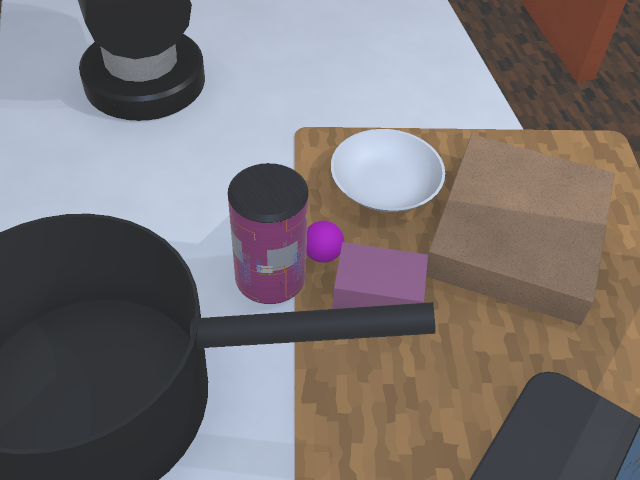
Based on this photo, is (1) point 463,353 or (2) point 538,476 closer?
(2) point 538,476

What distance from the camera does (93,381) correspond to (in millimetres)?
611

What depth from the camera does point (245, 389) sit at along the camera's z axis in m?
0.62

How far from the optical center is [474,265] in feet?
2.16

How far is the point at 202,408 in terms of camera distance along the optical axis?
58.7 cm

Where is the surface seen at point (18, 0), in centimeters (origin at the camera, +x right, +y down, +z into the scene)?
(-39.7, -31.5, 96.3)

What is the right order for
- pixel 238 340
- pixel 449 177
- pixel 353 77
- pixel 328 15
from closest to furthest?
pixel 238 340
pixel 449 177
pixel 353 77
pixel 328 15

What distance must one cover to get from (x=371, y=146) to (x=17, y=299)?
38.6 cm

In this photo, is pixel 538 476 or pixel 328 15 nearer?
pixel 538 476

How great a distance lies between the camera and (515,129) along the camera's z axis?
83.8cm

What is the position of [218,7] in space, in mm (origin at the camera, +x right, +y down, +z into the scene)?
(-135, -308, 970)

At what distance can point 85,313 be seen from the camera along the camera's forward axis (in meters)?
0.65

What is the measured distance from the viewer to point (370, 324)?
19.78 inches

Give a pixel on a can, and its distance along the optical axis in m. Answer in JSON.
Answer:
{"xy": [269, 231], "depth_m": 0.586}

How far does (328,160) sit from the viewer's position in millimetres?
791

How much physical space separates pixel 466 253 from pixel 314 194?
0.18m

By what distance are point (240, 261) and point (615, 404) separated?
0.34 meters

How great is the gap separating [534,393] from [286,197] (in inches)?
10.36

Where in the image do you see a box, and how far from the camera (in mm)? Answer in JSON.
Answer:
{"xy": [524, 229], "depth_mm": 688}
